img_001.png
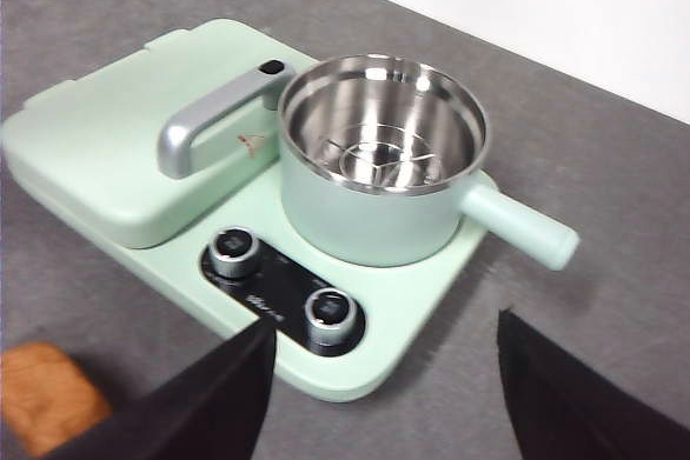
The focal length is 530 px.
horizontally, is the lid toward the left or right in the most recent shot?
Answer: left
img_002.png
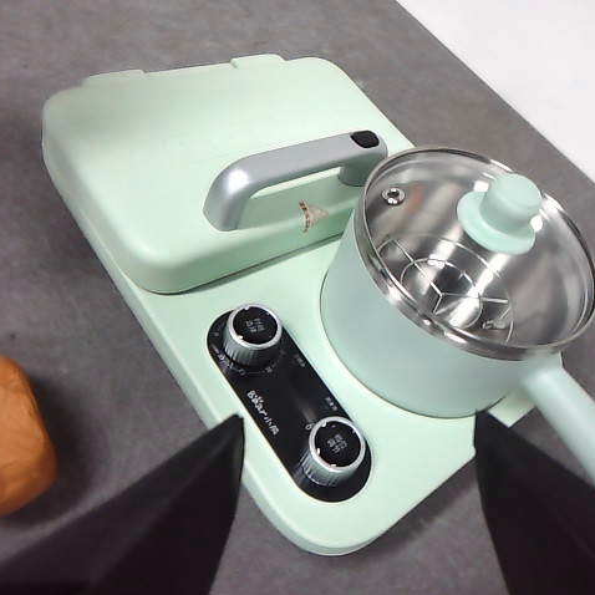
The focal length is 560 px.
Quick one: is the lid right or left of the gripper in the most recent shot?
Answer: right
